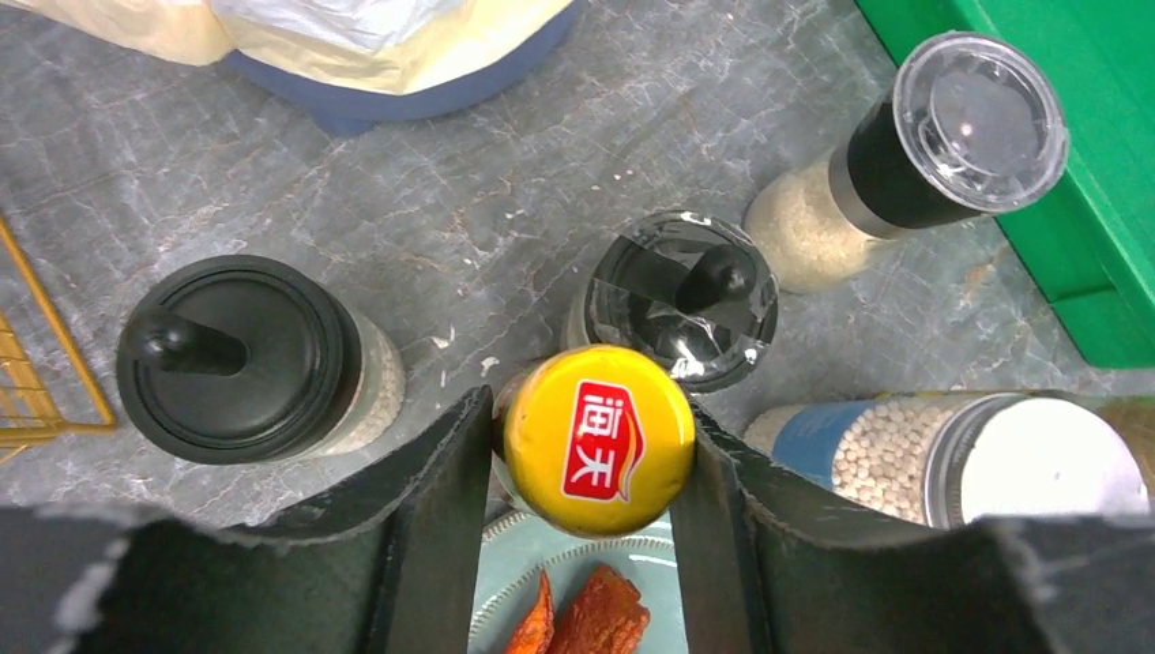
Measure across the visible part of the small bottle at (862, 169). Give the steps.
True span ≈ 13.3 cm
Edge pixels: (746, 216), (1055, 91)
Span in pixels = √((1055 − 746)² + (216 − 91)²) = 333 px
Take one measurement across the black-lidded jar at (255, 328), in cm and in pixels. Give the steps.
True span ≈ 6.0 cm
Edge pixels: (249, 256), (268, 461)
Span in pixels = √((268 − 249)² + (461 − 256)²) = 206 px
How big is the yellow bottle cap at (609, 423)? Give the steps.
True span ≈ 3.2 cm
Edge pixels: (542, 516), (653, 364)
Span in pixels = √((653 − 542)² + (516 − 364)²) = 188 px
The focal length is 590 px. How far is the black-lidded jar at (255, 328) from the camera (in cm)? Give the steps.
Distance from the camera = focal length × true span / span in pixels = 590 × 6.0 / 206 = 17.2 cm
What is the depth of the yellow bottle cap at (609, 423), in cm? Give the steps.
Distance from the camera = focal length × true span / span in pixels = 590 × 3.2 / 188 = 10.0 cm
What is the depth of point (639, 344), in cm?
18.3
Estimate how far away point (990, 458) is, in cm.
15.3
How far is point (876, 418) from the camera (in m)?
0.204
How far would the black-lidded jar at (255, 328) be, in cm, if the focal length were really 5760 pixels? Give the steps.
Distance from the camera = focal length × true span / span in pixels = 5760 × 6.0 / 206 = 167.8 cm
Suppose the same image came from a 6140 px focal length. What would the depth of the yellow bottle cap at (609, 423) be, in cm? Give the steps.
Distance from the camera = focal length × true span / span in pixels = 6140 × 3.2 / 188 = 104.5 cm
